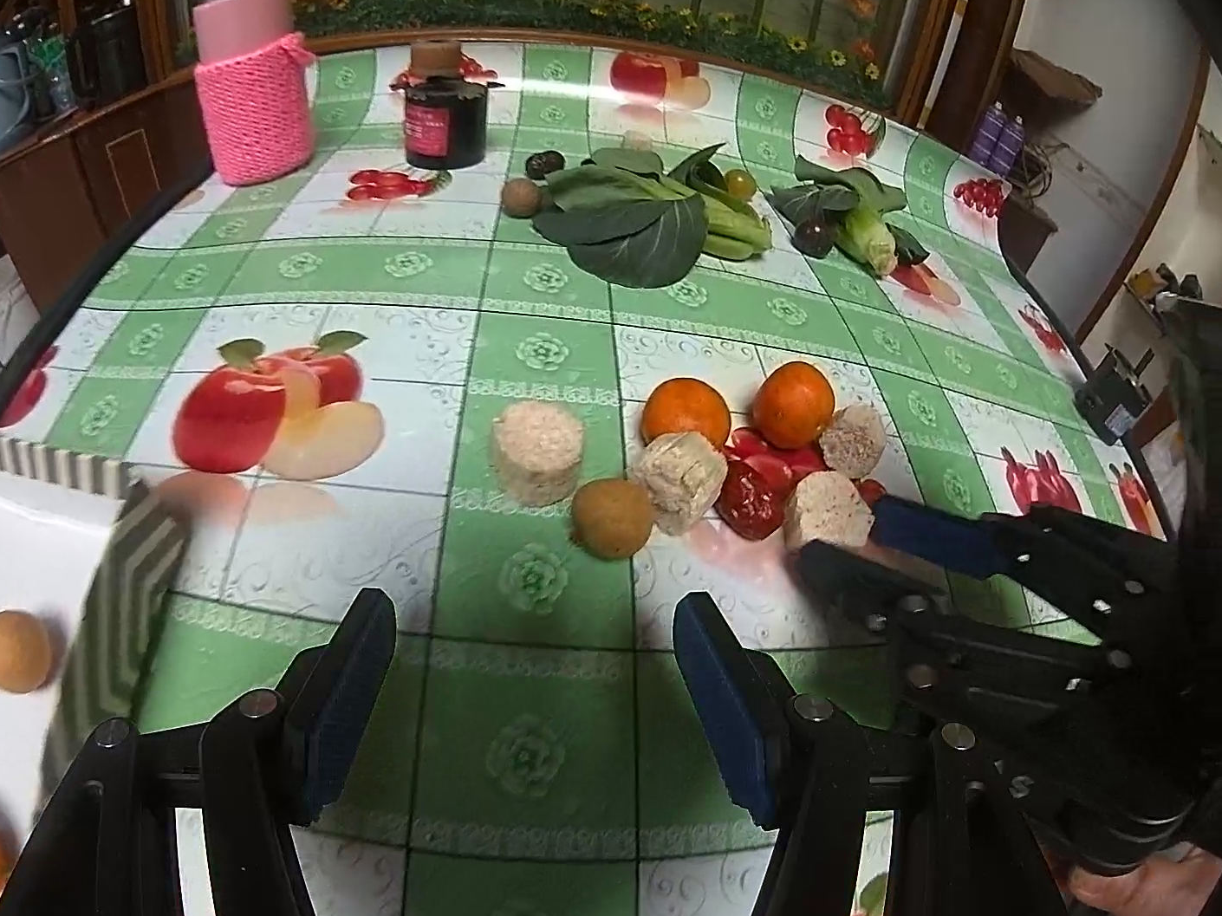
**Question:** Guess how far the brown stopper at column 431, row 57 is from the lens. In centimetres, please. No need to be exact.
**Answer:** It's 25 centimetres away.

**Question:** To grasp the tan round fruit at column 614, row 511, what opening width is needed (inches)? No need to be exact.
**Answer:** 1 inch or so.

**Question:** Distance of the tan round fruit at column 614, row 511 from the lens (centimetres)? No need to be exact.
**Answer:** Close to 15 centimetres.

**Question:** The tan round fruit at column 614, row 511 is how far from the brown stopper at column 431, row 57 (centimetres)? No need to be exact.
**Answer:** ~30 centimetres

